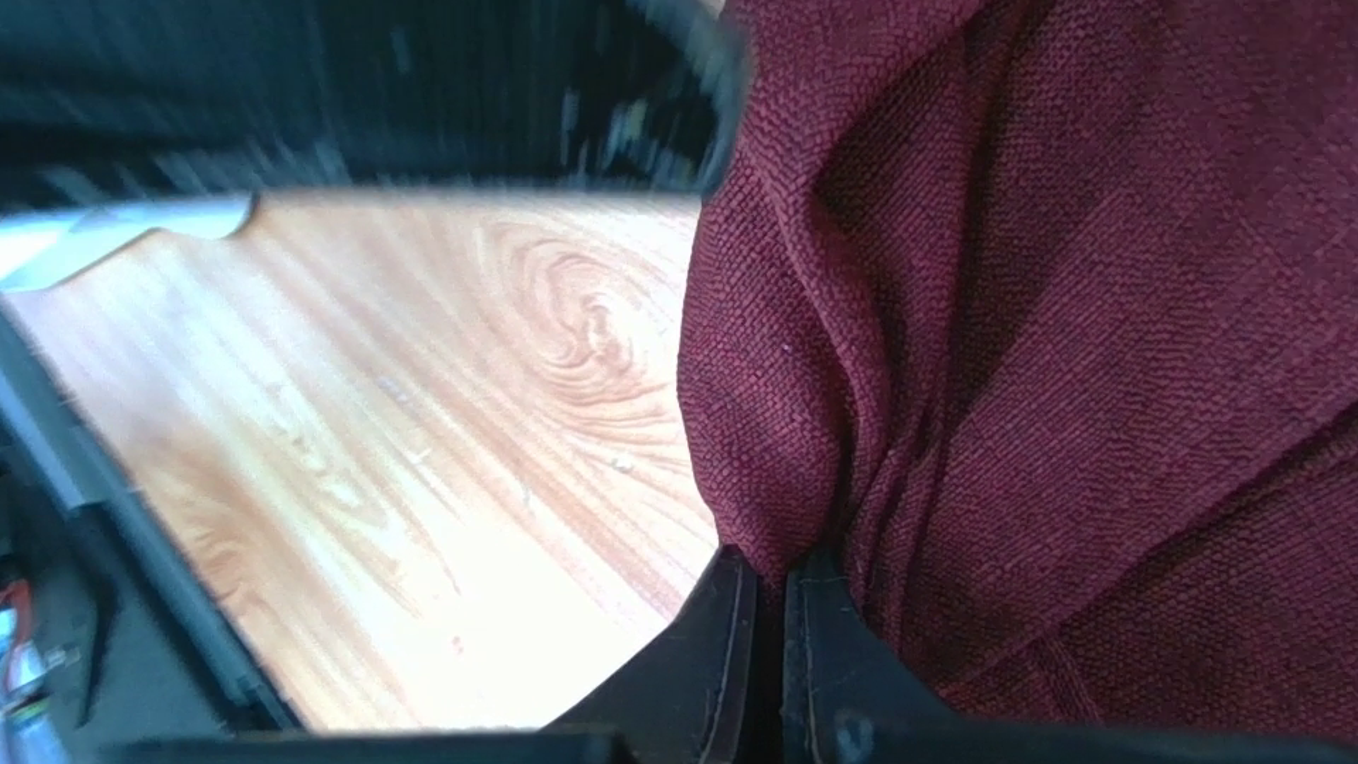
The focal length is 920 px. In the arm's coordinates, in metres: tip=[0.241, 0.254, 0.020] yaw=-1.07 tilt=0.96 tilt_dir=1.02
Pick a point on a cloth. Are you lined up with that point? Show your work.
Cloth: at (1186, 323)
Spot straight below the gripper: (805, 560)
Offset right in the image ≈ 0.062 m
Offset up in the image ≈ 0.038 m
Image right, in the arm's axes = (cos(yaw), sin(yaw)) = (cos(-1.07), sin(-1.07)) = (0.480, -0.877)
Image up, in the arm's axes = (-sin(yaw), cos(yaw)) = (0.877, 0.480)
Move = offset right · image right + offset up · image up = 0.062 · (0.480, -0.877) + 0.038 · (0.877, 0.480) = (0.063, -0.036) m
Target = tip + move = (0.241, 0.254) + (0.063, -0.036) = (0.304, 0.218) m
Length of the move = √(0.063² + (-0.036)²) = 0.073 m
Lined up (within 0.02 m)? 0.073 ≥ 0.02, so no
